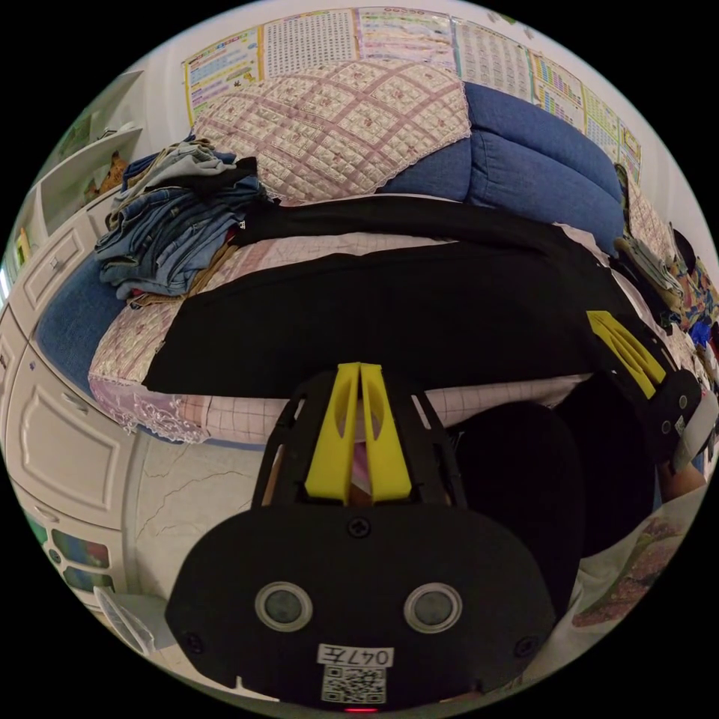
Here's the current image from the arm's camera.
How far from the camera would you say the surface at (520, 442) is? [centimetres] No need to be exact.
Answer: 20 centimetres.
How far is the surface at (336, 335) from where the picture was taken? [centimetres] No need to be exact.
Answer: 30 centimetres.
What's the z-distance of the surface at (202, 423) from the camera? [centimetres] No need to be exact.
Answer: 26 centimetres.
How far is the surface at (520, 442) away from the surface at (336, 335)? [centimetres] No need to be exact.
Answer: 28 centimetres.
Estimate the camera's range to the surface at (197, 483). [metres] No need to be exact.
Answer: 0.85 metres.
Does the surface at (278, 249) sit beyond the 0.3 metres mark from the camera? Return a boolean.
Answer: True
